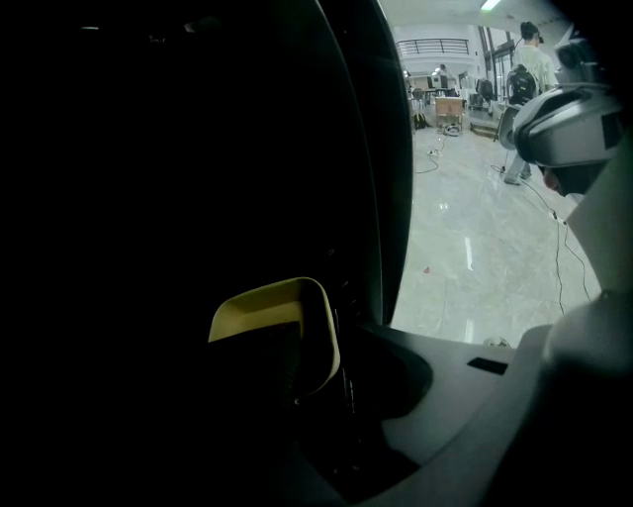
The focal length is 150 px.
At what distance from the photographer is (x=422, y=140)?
1.904m

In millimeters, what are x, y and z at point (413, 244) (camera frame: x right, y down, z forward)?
(587, -42, 817)

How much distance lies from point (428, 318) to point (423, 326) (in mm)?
44

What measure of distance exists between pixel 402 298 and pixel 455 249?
0.453 metres

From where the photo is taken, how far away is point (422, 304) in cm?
59.3

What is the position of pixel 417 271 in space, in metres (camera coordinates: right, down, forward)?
(0.533, 0.111, 0.703)

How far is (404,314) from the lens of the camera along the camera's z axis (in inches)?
23.75

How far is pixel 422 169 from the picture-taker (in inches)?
51.21

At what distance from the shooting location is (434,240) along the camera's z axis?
77.1 centimetres

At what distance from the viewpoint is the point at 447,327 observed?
483 millimetres

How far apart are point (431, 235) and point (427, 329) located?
1.883 feet

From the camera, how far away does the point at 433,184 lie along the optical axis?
1.089 metres

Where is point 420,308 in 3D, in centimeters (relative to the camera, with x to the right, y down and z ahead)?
(47.9, 26.7, 58.7)

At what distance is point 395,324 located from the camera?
593 mm

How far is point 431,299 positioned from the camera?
58.8 cm
